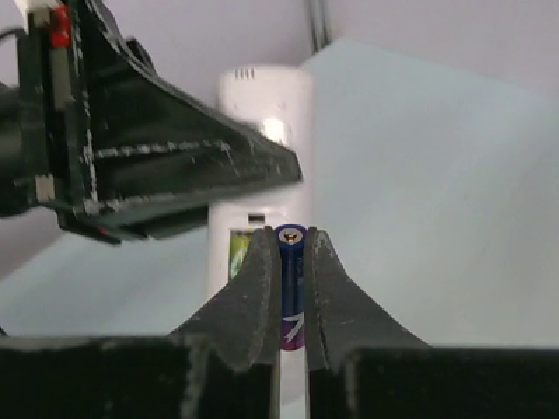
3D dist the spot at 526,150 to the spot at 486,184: 79 millimetres.
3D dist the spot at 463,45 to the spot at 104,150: 677 millimetres.
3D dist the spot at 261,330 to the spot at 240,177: 138 millimetres.
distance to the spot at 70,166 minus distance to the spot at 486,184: -427 millimetres.
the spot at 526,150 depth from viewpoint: 666 millimetres.
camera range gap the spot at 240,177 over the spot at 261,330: 134 millimetres.
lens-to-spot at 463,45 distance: 769 millimetres.
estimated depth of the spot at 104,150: 221 millimetres.
